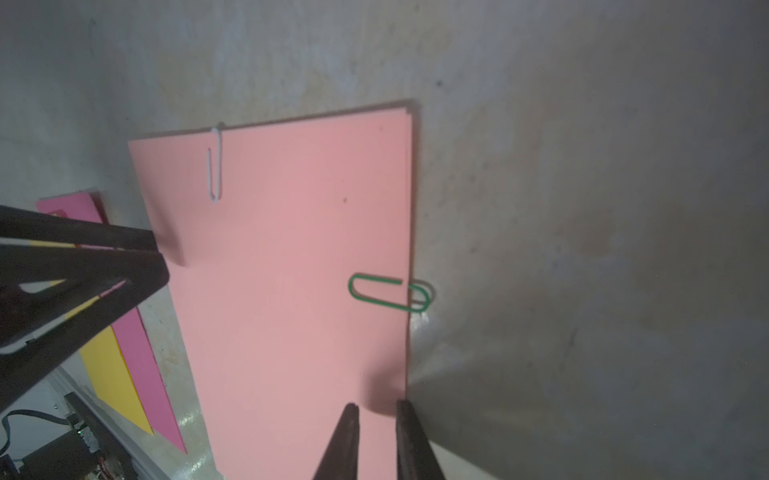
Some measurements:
In a photo editor, should I drag the green paperclip near 359,275 left or right to bring it horizontally closer to the white clip near 214,131?
left
Could the gripper sweep through the whole right half of the photo and hit the white clip near 214,131?
no
Suppose the gripper picks items starting from the bottom of the frame and working up. Which of the white clip near 214,131 or the green paperclip near 359,275 does it pick first?
the green paperclip
